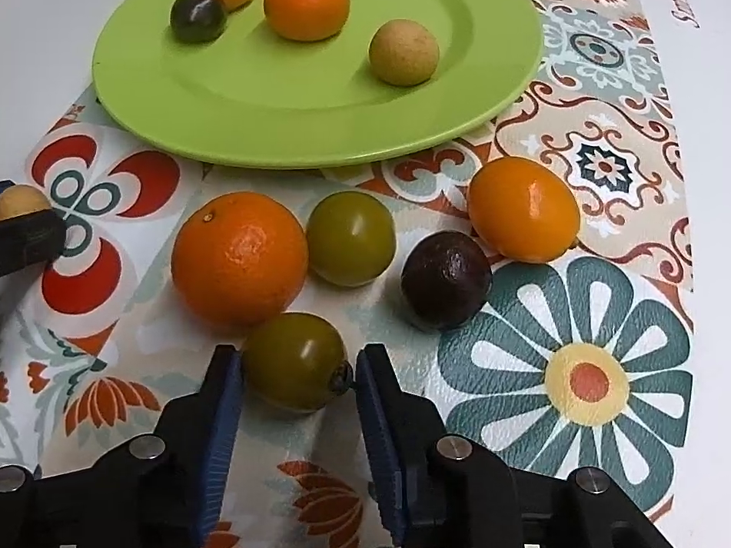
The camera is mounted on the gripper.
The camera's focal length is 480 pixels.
Hooking the small orange @ (522,208) and towing it rightward across the picture would take it which way, toward the centre or away from the centre?

Away from the centre

If I want a cropped picture showing the small orange @ (522,208) without the green tomato @ (296,370), should I cut from the right or left side?

Left

Is it accurate to tell a viewer of this photo that the green tomato @ (296,370) sits on the right side of the dark fruit @ (446,280)?

No

If a printer prints this photo starting from its top edge, which of the green tomato @ (296,370) or the dark fruit @ (446,280) gets printed first?

The dark fruit

